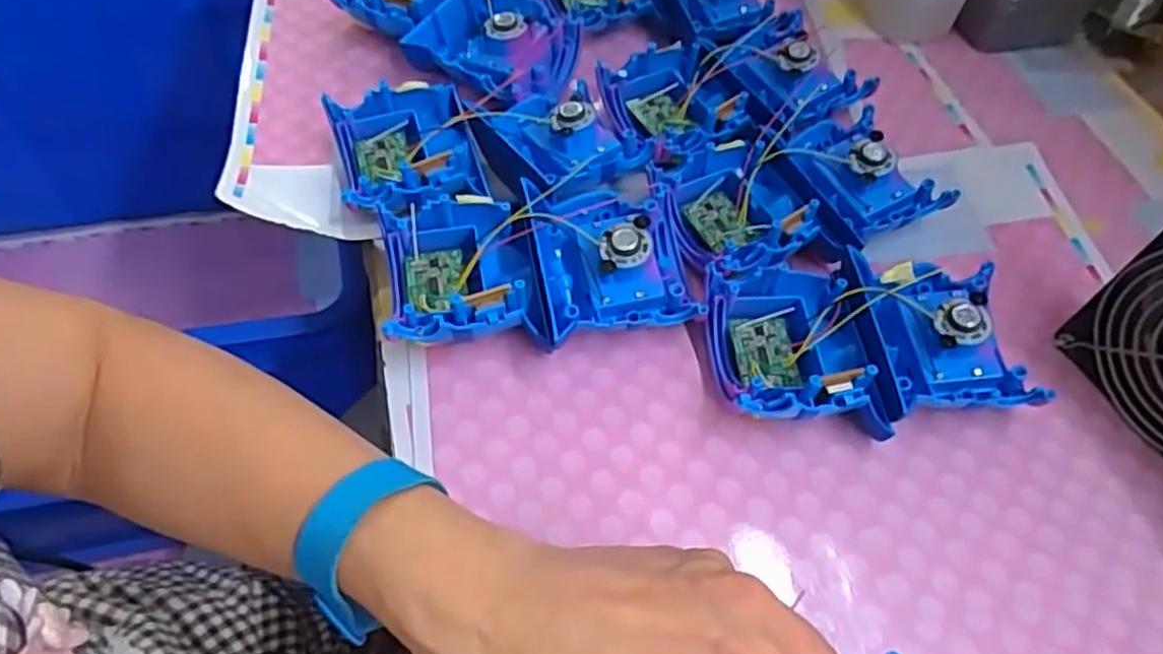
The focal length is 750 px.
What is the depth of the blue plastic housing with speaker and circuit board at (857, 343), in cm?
38.1
